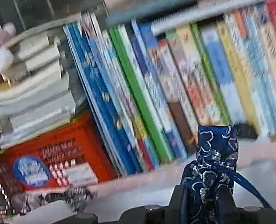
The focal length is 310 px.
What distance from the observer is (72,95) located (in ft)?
1.726

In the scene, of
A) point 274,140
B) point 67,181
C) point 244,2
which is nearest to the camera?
point 244,2

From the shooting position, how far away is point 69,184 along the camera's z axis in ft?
2.039

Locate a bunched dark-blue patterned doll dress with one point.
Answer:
(216, 153)

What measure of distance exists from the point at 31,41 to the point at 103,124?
204 millimetres

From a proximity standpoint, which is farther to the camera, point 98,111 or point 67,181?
point 67,181

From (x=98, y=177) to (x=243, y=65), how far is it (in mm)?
334

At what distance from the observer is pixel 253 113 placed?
20.67 inches

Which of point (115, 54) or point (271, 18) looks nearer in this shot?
point (271, 18)

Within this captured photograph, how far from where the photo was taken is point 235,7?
0.445 metres

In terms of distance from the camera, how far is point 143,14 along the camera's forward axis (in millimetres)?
490

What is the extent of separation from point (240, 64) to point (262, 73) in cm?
4.0

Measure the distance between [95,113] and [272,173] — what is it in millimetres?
319

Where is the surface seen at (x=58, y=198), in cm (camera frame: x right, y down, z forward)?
(-14.9, 15.5, 54.8)

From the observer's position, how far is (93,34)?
0.502 m

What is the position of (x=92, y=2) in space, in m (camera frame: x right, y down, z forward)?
(-0.128, -0.289, 0.803)

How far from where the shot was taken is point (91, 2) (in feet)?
2.640

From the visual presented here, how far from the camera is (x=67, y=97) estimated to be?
0.528m
